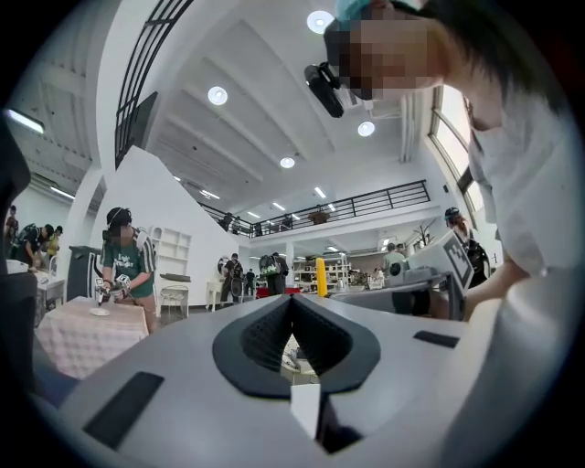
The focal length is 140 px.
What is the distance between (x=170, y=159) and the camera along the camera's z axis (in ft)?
15.37

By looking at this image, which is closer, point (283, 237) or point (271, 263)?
point (271, 263)

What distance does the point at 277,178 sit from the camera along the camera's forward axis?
6542 mm

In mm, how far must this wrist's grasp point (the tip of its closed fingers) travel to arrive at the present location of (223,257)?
4519

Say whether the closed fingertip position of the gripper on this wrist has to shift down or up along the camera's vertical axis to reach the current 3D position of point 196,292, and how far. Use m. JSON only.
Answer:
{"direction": "down", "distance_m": 1.529}

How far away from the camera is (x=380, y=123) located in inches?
135.20

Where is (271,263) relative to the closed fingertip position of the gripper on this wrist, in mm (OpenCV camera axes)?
(-394, 556, 2426)

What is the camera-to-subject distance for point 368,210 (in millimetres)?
4652

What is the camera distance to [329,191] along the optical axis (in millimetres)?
5921

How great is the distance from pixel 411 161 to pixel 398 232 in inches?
114.59

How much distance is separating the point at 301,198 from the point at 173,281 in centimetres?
602.5

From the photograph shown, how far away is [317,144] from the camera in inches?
199.52

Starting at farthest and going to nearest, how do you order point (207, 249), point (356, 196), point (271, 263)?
point (356, 196)
point (207, 249)
point (271, 263)

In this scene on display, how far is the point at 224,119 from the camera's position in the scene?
3.78 meters

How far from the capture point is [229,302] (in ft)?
11.36

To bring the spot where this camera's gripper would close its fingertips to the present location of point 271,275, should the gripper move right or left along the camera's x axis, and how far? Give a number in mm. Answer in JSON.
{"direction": "left", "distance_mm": 402}

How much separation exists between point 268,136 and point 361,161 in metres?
3.88

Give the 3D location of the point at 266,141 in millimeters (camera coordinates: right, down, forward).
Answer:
(-1018, -3666, 4981)

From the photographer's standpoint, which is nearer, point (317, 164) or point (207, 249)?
point (207, 249)

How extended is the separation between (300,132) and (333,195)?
2.97 m

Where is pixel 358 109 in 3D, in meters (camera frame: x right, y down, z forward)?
(2.110, -3.846, 3.234)

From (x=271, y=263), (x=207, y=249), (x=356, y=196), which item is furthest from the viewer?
(x=356, y=196)

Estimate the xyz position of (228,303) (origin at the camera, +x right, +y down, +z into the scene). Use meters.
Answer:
(-1.846, 2.116, 3.543)

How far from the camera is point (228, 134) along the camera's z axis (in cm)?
443.8

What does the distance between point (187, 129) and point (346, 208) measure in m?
6.80

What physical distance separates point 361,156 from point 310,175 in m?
2.32
